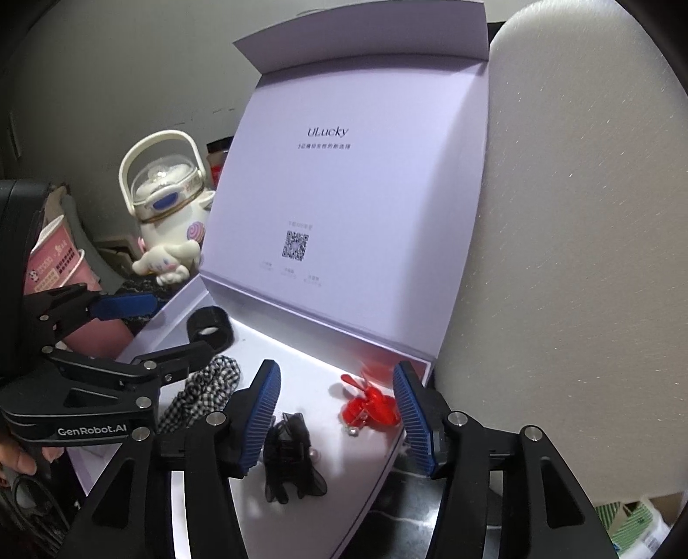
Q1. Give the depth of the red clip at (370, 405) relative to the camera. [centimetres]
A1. 15.8 cm

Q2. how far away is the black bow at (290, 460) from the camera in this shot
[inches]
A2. 5.5 in

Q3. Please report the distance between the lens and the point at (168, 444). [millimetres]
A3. 59 mm

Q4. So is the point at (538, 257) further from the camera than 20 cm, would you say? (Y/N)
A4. N

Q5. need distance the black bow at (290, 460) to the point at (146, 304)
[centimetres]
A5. 16.0 cm

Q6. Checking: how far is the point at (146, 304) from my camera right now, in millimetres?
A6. 171 mm

